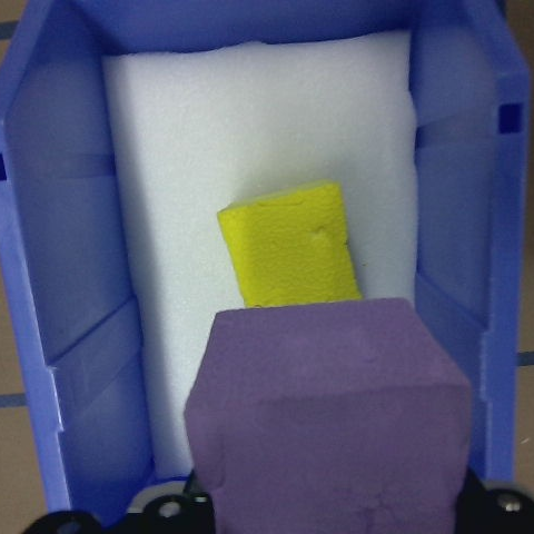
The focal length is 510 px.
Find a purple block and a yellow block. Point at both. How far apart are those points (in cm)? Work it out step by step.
Purple block: at (329, 417), depth ≈ 10.6 cm
Yellow block: at (290, 245), depth ≈ 24.4 cm
Gap across the image ≈ 4.2 cm
Depth gap = 24.4 - 10.6 = 13.8 cm
Straight-line distance = √(gap across the image² + depth gap²) = √(4.2² + 13.8²) = 14.4 cm
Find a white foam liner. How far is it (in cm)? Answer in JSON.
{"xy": [258, 135], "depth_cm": 29.4}
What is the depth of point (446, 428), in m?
0.108
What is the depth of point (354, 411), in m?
0.106
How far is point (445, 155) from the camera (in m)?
0.244
